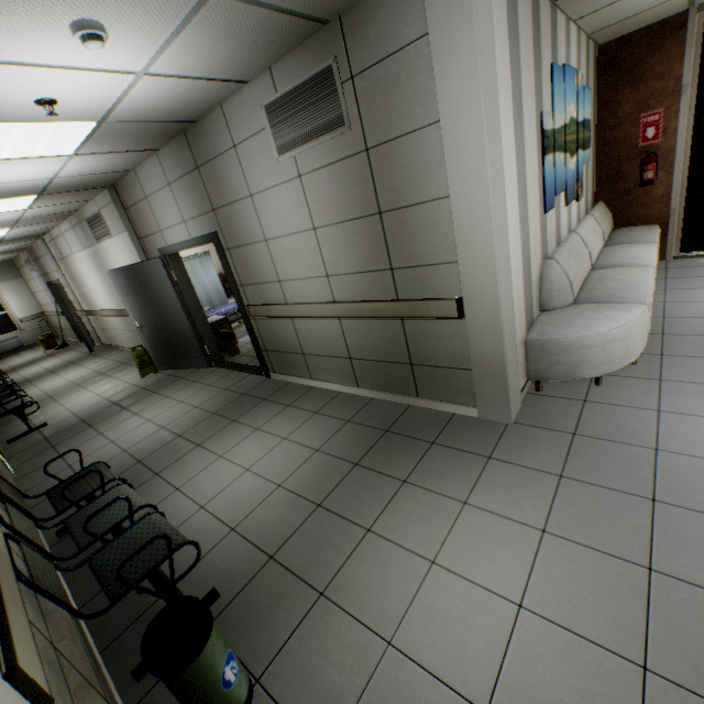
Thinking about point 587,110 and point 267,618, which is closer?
point 267,618

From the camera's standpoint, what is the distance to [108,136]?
3582 mm

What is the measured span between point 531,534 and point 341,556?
121 centimetres

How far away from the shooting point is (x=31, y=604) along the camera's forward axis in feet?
5.46

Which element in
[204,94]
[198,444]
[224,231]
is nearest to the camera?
[204,94]

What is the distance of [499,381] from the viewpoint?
9.81 feet

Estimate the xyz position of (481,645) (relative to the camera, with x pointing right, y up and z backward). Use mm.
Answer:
(633, -1435, -1724)

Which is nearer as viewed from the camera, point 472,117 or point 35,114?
point 472,117

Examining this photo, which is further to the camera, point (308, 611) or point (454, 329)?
point (454, 329)

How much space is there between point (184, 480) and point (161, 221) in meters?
3.91

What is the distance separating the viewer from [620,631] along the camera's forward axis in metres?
1.64

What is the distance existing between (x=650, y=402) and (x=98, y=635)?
4.41 m

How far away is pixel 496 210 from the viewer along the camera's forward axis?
8.16ft

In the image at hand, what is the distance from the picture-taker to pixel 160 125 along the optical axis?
3664mm

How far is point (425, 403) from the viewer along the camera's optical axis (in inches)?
144

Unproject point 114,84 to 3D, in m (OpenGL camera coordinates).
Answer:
(-1.74, 1.97, -2.59)

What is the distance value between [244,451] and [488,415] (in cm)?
250

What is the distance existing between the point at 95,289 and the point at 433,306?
9312 millimetres

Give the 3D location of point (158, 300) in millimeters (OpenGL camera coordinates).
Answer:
(-3359, 890, -6125)

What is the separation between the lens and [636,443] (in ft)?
8.50

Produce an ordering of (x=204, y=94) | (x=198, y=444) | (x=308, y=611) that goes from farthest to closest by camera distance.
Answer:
(x=198, y=444) > (x=204, y=94) > (x=308, y=611)

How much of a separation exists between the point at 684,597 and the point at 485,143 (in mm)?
2706

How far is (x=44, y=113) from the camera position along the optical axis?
9.01 ft
